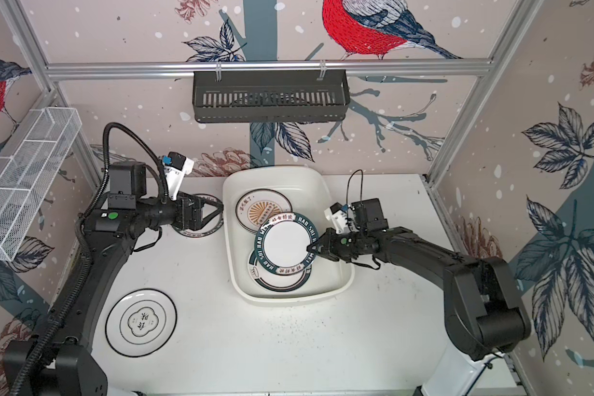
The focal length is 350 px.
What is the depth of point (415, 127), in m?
1.114
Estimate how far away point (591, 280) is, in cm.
67.8
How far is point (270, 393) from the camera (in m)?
0.815
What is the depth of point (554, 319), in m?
0.769
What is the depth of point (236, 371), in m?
0.837
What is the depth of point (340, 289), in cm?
86.3
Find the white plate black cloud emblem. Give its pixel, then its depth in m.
(141, 322), 0.903 m
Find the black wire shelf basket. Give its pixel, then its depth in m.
(218, 96), 0.955 m
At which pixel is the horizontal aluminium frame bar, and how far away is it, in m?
(485, 72), 0.939 m
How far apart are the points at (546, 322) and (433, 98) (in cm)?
64.9
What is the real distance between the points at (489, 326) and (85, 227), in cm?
61.5
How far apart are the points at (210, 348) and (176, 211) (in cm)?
38.5
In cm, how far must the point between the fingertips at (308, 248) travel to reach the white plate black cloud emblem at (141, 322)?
47.6
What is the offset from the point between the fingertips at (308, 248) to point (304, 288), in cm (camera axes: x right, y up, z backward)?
-0.9, -10.9, -0.7
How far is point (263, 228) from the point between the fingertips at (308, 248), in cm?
13.9
